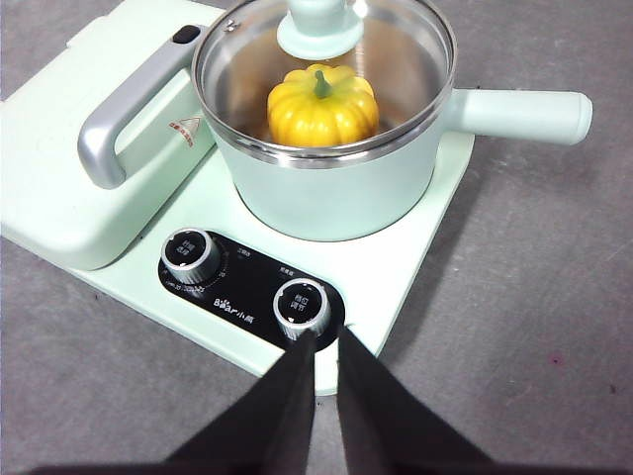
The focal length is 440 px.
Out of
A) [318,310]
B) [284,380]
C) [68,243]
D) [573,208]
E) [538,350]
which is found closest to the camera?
[284,380]

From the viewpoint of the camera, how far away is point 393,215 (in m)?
0.297

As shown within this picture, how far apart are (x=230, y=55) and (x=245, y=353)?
0.192m

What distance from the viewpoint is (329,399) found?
0.304 metres

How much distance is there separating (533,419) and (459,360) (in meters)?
0.056

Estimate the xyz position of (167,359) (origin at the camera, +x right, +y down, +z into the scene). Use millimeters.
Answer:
(-115, 91, 329)

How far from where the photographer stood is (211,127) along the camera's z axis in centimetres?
25.9

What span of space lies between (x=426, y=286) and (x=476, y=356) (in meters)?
0.061

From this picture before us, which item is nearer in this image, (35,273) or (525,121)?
(525,121)

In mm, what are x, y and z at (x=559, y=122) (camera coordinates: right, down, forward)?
(139, -67, 265)

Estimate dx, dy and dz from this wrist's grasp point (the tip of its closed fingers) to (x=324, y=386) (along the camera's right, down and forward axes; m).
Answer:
(-0.001, 0.056, 0.132)

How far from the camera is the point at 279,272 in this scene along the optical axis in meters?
0.292

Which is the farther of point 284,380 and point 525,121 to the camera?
point 525,121

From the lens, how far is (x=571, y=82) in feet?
1.433

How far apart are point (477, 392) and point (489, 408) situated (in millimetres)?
12

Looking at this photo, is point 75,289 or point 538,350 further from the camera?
point 75,289

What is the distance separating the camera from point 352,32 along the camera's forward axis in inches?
9.78

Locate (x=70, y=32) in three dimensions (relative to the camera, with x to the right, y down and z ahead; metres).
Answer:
(-0.316, -0.255, 0.558)

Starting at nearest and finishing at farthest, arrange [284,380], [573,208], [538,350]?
1. [284,380]
2. [538,350]
3. [573,208]

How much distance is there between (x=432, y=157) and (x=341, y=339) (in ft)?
0.678

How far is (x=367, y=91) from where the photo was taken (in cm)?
31.0

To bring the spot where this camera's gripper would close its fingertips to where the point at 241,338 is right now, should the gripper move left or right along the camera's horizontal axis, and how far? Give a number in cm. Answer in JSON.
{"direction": "left", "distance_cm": 5.2}

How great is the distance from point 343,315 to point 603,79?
36.5 centimetres

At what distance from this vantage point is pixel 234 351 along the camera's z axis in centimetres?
27.1

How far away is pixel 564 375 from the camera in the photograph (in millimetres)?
299

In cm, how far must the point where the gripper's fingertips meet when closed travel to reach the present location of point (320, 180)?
13.7

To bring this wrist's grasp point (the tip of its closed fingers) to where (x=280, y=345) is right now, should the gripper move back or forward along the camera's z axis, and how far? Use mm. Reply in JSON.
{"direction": "forward", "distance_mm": 145}
